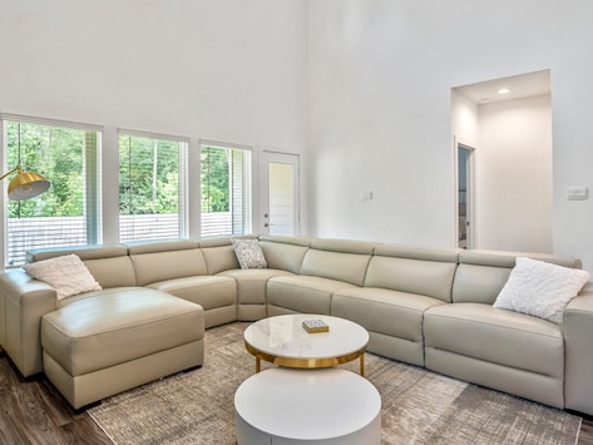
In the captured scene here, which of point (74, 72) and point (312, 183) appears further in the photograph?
point (312, 183)

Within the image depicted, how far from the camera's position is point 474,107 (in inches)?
221

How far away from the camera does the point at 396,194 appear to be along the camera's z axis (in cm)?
548

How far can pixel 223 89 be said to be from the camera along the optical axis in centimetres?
528

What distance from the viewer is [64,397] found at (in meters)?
2.43

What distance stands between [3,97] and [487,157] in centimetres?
600

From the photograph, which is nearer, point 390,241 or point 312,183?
point 390,241

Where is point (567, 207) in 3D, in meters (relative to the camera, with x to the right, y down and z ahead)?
(2.86, -0.16, 4.09)

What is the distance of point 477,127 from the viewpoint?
5720mm

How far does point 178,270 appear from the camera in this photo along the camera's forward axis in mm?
4093

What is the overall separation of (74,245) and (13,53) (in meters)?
1.91

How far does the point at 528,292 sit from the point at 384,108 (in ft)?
11.9

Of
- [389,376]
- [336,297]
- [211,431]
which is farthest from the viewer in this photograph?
[336,297]

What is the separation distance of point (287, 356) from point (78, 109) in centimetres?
346

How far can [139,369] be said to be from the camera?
2.56 m

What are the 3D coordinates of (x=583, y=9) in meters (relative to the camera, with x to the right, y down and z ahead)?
(2.95, -2.20, 3.91)

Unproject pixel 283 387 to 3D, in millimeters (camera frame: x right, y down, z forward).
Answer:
(-64, 809, 1880)

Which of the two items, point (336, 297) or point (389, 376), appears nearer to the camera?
point (389, 376)

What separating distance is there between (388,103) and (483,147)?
5.25ft

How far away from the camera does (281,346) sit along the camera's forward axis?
216cm

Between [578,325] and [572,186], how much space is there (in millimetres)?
2448

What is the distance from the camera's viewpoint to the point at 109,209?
4.18 metres

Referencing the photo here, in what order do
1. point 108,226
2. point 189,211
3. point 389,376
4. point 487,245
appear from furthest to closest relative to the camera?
point 487,245, point 189,211, point 108,226, point 389,376
